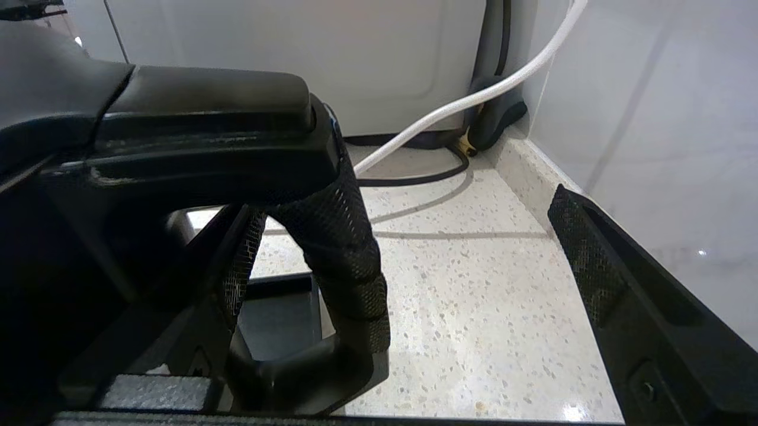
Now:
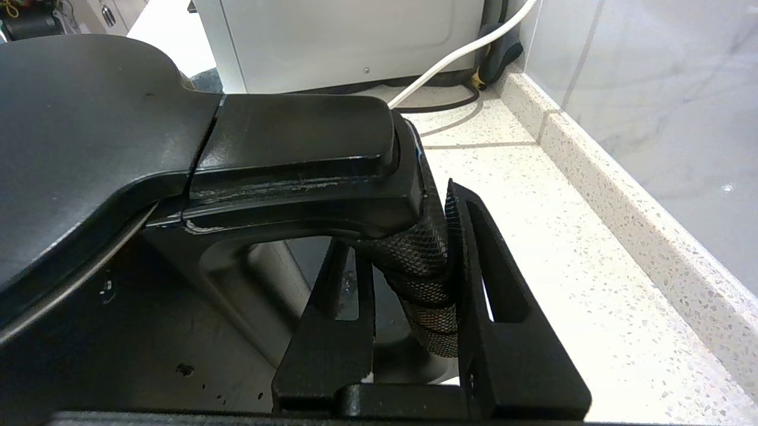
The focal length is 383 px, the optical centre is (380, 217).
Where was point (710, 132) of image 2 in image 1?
out of view
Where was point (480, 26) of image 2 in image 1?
[471, 79]
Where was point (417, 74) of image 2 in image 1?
[392, 133]
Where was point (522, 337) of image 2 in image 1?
on the gripper
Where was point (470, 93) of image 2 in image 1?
[457, 160]
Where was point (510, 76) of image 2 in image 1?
[510, 142]
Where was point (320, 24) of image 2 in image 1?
[257, 62]
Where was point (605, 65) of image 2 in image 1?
[663, 141]
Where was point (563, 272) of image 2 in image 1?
out of view
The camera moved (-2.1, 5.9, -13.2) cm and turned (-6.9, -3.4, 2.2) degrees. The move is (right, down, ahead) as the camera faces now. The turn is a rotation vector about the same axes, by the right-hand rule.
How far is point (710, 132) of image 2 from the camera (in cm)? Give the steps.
Same point in image 1: out of view, so can't triangulate
Depth by eye ≈ 26.0 cm
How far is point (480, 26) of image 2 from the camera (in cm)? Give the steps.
Same point in image 1: (471, 79)
Lens distortion: small
With the camera's turn undone = (471, 79) rotated by (6.9, 3.4, -2.2) degrees = (494, 17)
Disparity in x = 494 − 480 = 14 px
Pixels from centre = 494 − 380 = 114 px
Depth = (focal length × move right − pixels from centre × move ahead) / disparity = (383 × (-2.1) − 114 × (-13.2)) / 14 = (-804.3 − (-1504.8)) / 14 = 700.5 / 14 = 50.0 cm
